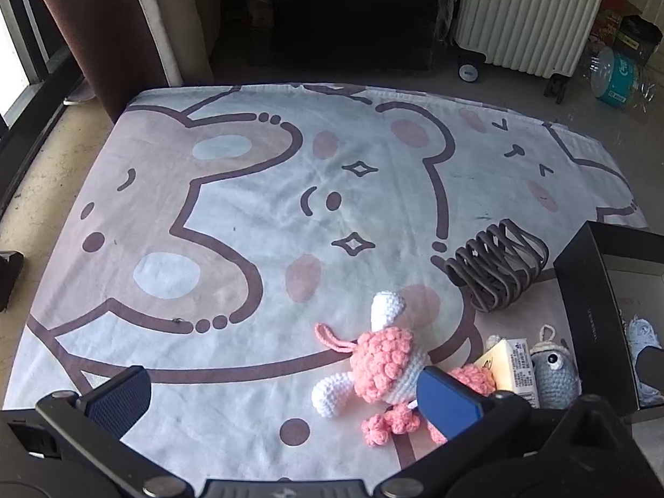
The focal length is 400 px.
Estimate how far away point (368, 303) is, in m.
0.329
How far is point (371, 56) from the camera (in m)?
0.770
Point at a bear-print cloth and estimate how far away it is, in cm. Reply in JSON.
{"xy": [235, 219], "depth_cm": 38.0}
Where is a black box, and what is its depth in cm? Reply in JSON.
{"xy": [615, 273], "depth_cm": 33.7}
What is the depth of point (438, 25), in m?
0.712
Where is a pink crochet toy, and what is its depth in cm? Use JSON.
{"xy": [387, 365], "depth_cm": 25.1}
